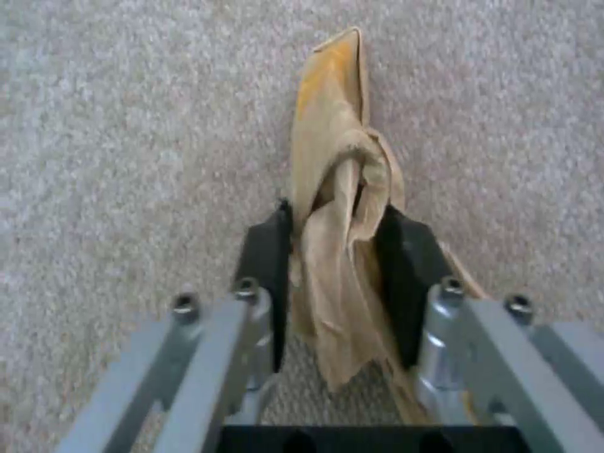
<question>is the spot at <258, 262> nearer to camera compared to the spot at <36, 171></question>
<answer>yes</answer>
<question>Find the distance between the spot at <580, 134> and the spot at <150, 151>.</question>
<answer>about 8.3 inches</answer>
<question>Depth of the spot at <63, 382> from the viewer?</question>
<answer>about 5.2 inches</answer>
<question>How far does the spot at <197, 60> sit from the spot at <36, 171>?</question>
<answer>about 3.5 inches</answer>
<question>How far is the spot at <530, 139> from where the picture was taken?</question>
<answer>about 5.8 inches</answer>
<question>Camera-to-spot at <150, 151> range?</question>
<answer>about 5.9 inches</answer>
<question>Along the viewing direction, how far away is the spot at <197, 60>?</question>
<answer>about 6.2 inches</answer>
